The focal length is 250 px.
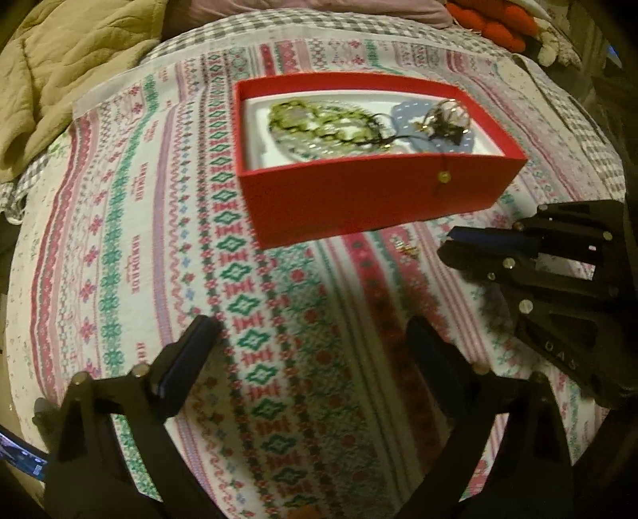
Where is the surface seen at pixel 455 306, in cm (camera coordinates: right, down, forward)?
(8.5, 3.2, 12.2)

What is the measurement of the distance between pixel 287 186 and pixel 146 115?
0.879 feet

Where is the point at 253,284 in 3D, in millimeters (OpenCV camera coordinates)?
(-28, 17, 123)

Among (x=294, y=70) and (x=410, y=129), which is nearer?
(x=410, y=129)

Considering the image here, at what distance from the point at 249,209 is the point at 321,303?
0.058 meters

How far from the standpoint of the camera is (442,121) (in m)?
0.122

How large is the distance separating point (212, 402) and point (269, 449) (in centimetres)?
3.6

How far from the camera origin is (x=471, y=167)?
0.343 ft

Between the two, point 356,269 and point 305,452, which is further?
point 356,269

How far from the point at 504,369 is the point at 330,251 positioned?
130 millimetres

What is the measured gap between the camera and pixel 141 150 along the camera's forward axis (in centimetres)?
17.0

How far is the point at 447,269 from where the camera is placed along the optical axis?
0.432 feet

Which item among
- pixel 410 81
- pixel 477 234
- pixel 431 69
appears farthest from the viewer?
pixel 431 69

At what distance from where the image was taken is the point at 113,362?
3.92 inches

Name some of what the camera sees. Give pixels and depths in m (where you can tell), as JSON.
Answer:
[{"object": "beige quilt", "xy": [60, 80]}, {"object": "red box", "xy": [379, 199], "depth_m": 0.116}]

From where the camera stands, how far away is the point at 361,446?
0.086 m

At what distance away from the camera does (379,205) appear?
0.398 ft

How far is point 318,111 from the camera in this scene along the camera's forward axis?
13.0 centimetres
